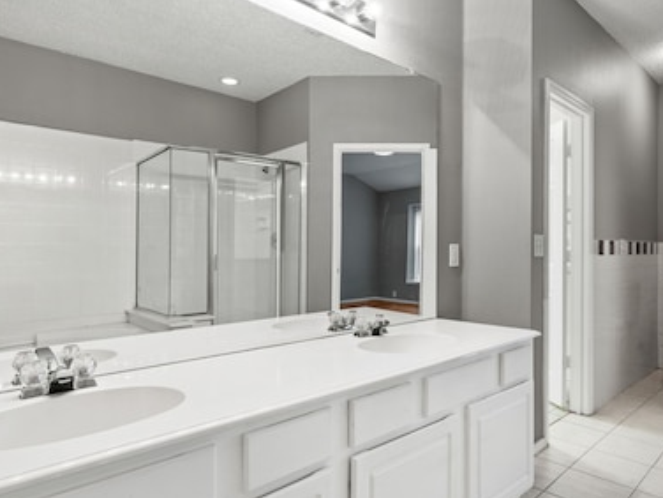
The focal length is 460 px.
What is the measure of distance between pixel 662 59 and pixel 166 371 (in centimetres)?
434

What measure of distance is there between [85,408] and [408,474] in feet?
2.80

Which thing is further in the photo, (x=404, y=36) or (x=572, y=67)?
(x=572, y=67)

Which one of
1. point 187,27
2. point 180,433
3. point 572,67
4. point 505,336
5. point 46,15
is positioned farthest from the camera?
point 572,67

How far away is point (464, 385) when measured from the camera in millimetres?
1503

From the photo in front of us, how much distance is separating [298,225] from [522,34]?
5.46 ft

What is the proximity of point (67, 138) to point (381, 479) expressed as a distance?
121 cm

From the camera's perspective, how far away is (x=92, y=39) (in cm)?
128

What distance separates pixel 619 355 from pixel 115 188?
3542 millimetres

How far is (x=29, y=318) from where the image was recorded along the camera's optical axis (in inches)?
47.7

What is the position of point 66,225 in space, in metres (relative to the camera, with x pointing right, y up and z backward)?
(-0.65, 0.06, -1.23)

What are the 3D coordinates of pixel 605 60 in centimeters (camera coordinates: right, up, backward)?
(198, 135, -314)

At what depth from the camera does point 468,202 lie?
7.95 feet

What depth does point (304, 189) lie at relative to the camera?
1.71 metres

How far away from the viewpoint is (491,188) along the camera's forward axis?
93.9 inches

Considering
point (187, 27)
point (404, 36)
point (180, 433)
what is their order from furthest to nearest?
point (404, 36), point (187, 27), point (180, 433)

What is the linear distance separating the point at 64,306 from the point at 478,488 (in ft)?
4.59

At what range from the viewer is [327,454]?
113cm

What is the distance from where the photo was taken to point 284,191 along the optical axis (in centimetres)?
166

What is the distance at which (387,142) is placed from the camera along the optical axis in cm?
199

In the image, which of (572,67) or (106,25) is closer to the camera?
(106,25)

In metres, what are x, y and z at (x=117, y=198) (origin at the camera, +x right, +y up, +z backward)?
(-0.56, 0.13, -1.30)
